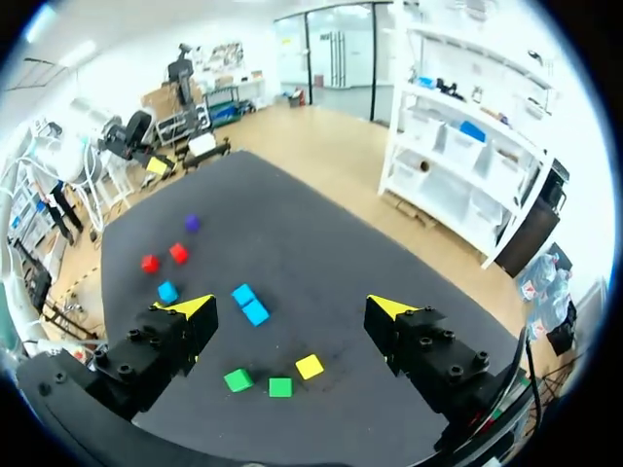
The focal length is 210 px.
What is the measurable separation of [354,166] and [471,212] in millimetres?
1262

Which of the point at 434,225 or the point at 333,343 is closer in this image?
the point at 333,343

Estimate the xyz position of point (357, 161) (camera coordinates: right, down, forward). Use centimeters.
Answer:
(64.2, -69.6, 207.9)

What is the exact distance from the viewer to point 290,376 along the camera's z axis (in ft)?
0.856

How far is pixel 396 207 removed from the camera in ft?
5.137

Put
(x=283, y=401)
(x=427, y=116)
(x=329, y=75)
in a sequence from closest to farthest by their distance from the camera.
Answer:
(x=283, y=401), (x=427, y=116), (x=329, y=75)

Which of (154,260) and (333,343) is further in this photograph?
(154,260)

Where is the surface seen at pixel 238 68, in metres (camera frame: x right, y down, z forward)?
(-1.153, -3.092, 3.024)

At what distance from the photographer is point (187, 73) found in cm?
142.4

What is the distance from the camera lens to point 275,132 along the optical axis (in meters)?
2.741

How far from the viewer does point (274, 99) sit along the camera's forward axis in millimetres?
3983

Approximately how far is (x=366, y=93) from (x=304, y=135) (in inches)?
56.02

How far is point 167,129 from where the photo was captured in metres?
2.422

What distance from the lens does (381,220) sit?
1.485 m

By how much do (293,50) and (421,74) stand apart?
324.7 centimetres

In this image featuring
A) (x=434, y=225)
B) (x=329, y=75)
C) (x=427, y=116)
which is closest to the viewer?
(x=427, y=116)

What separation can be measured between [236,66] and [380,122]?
9.510 ft

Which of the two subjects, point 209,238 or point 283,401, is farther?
point 209,238

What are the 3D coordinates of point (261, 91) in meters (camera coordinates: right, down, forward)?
(-0.781, -2.873, 3.662)

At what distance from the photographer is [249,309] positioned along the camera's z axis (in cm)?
31.7

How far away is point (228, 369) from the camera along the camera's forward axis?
0.267m

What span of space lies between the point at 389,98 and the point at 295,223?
3.139m

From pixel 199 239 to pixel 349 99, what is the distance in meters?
3.653
